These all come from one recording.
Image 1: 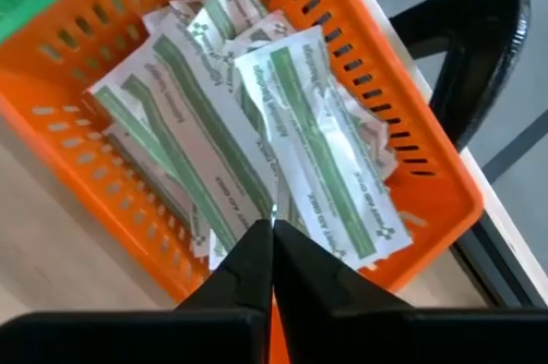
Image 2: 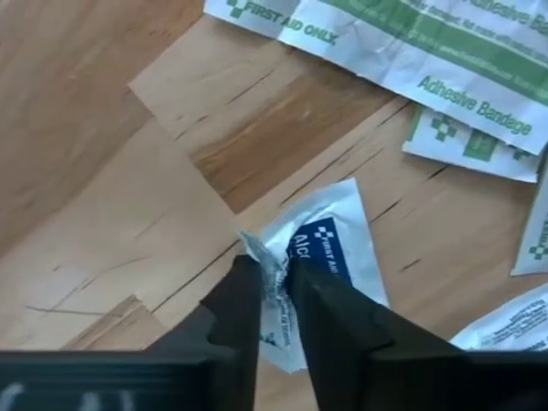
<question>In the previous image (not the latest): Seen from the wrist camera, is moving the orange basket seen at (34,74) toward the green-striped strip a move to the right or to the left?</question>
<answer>right</answer>
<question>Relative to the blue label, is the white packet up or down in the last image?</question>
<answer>up</answer>
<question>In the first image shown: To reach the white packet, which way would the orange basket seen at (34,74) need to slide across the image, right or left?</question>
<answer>right</answer>
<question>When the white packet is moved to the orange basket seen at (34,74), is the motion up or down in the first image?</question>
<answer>up</answer>
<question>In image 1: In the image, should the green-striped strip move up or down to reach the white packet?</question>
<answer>down</answer>
